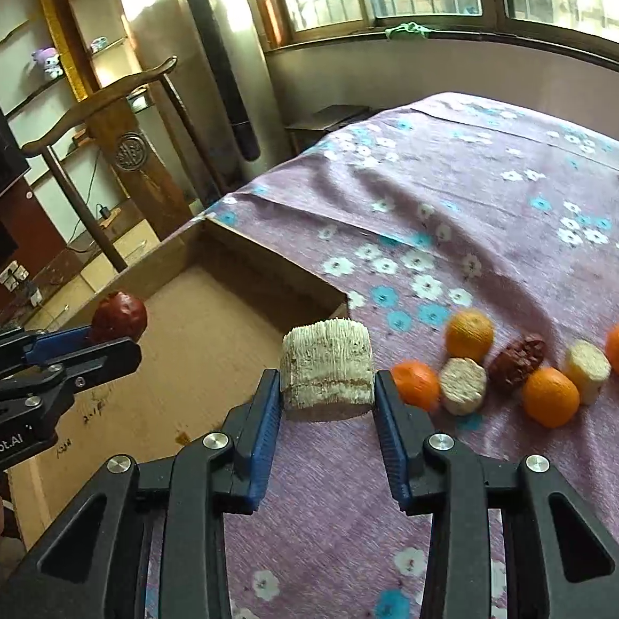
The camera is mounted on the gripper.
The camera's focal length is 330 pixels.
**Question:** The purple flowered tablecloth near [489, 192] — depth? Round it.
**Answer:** 31 cm

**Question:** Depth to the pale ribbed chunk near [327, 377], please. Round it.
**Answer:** 10 cm

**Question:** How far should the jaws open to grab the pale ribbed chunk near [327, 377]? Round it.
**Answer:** 3 cm

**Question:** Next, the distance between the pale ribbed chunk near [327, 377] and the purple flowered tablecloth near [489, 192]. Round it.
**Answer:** 31 cm

